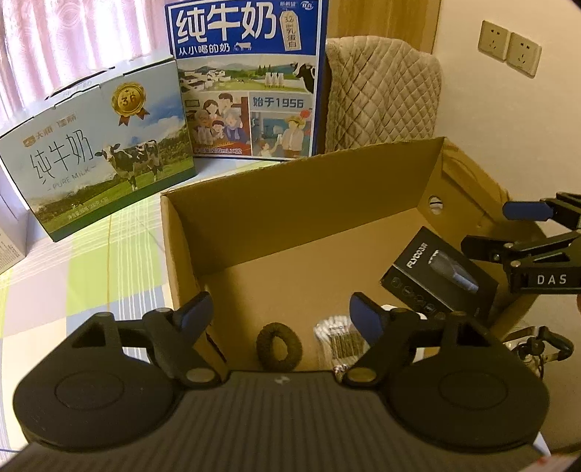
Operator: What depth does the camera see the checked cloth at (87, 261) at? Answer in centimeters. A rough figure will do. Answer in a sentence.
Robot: The z-distance from the camera to the checked cloth at (87, 261) is 31 cm.
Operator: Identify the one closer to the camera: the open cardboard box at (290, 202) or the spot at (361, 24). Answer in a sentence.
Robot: Of the open cardboard box at (290, 202) and the spot at (361, 24), the shallower in depth is the open cardboard box at (290, 202).
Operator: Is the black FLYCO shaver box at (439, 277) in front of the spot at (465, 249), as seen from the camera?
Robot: no
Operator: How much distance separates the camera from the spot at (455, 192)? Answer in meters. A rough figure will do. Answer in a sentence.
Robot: Measured from the camera, the spot at (455, 192) is 0.31 m away.
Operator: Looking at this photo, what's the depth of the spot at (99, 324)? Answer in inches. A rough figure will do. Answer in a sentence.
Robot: From the viewpoint of this photo, the spot at (99, 324) is 3 in away.
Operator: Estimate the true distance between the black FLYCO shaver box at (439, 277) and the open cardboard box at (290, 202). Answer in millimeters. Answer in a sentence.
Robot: The 3D distance between the black FLYCO shaver box at (439, 277) and the open cardboard box at (290, 202) comes to 178 mm.
